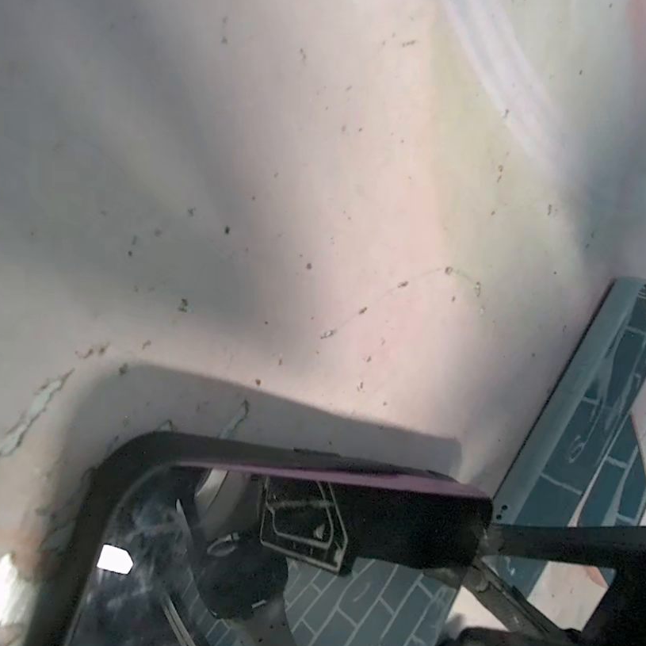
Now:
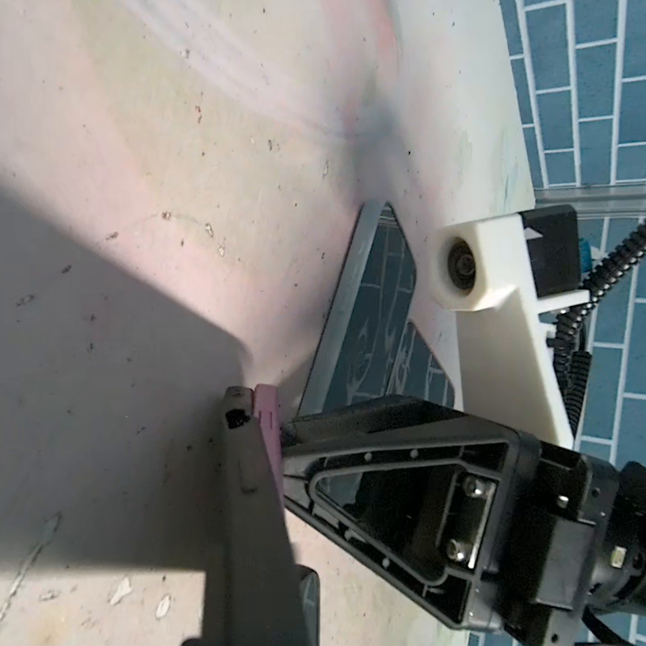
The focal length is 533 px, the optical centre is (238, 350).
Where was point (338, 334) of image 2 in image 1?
[561, 417]
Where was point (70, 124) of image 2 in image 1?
[399, 175]
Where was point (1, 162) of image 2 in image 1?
[343, 205]
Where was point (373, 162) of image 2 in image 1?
[636, 237]
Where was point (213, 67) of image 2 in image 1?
[521, 128]
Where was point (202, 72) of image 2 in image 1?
[511, 132]
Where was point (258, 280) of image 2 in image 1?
[502, 346]
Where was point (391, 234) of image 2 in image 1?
[637, 319]
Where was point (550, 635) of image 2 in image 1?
out of view
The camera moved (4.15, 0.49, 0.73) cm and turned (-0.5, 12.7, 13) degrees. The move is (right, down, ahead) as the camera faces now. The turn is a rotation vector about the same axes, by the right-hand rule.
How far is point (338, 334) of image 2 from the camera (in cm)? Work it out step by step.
Same point in image 1: (561, 417)
Lens distortion: small
Without the rotation = (561, 417) rotated by (0.5, -12.7, -13) degrees = (423, 351)
Parallax in x = 423 − 338 = 85 px
Pixels from centre = 423 − 238 = 185 px
Depth = (focal length × move right − pixels from centre × move ahead) / parallax = (533 × 4.15 − 185 × 0.73) / 85 = (2211.95 − 135.05) / 85 = 2076.9 / 85 = 24.4 cm
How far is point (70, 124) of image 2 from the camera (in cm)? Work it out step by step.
Same point in image 1: (399, 175)
Lens distortion: small, but non-square pixels can throw off triangulation
Depth ≈ 13.1 cm
